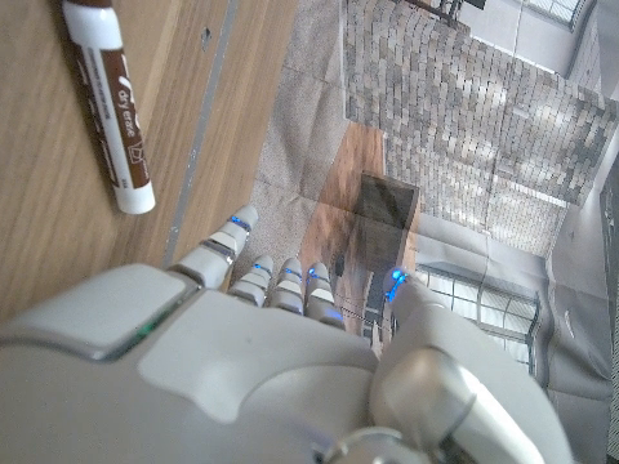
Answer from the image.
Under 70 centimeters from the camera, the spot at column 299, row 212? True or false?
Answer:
true
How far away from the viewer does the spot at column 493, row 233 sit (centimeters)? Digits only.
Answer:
57.0
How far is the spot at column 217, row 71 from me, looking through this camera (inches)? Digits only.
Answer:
10.9
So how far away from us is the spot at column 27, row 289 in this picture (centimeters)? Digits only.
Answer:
13.7
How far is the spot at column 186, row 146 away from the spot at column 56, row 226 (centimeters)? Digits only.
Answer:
12.4
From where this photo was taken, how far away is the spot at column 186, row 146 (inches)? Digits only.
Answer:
9.8
